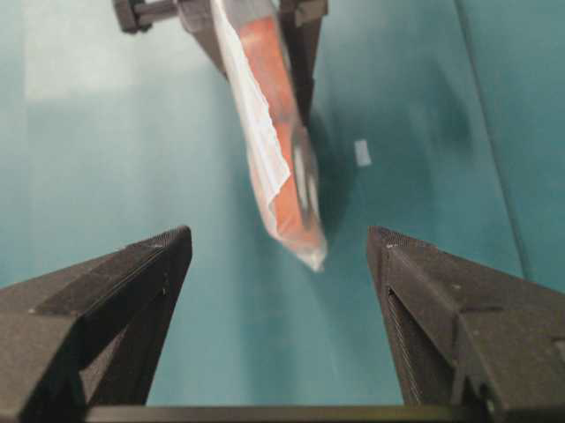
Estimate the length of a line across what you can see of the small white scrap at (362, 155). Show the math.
Real size ≈ 1.9 cm
Endpoints: (359, 140), (365, 166)
Apparent size = sqrt((365 - 359)^2 + (166 - 140)^2) = 27 px
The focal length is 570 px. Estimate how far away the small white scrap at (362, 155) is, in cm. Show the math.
Depth = focal length * real size / apparent size = 570 * 1.9 / 27 = 40.1 cm
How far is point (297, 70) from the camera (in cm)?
32.4
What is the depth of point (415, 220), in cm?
38.2
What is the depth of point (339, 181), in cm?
39.6
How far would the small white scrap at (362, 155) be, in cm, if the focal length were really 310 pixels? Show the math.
Depth = focal length * real size / apparent size = 310 * 1.9 / 27 = 21.8 cm
